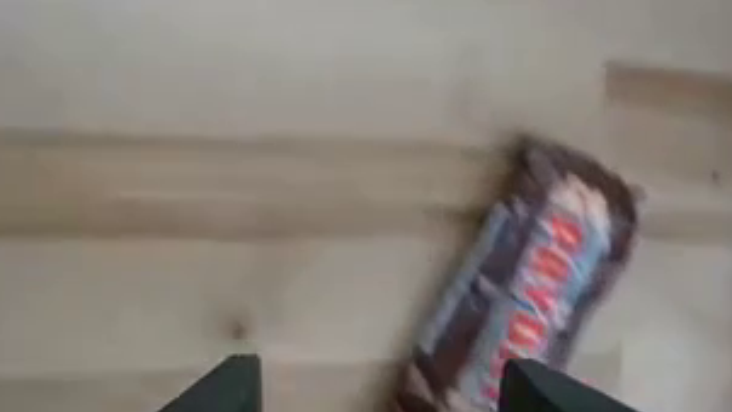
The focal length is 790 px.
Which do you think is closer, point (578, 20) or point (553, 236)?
point (553, 236)

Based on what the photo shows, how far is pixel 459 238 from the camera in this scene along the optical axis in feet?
0.725

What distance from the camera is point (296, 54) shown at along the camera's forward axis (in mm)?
199

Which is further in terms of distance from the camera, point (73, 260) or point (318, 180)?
point (318, 180)

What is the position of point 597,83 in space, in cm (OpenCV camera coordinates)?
(6.8, -3.6, 23.9)

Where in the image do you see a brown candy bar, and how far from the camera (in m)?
[512,316], 0.206 m

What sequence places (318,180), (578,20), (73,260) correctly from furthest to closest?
1. (578,20)
2. (318,180)
3. (73,260)

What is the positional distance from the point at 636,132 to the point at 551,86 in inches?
1.35

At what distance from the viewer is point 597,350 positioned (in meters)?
0.243

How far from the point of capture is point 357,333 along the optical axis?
20.9 centimetres

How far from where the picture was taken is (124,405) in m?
0.184

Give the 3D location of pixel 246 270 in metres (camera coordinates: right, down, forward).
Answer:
(-0.030, 0.016, 0.195)

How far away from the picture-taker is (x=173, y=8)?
0.612 ft

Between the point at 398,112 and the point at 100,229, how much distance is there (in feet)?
0.270

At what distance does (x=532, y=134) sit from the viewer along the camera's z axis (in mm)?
230

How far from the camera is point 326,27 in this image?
20.3 cm

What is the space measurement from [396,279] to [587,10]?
0.098 metres

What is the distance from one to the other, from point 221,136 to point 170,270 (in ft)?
0.113
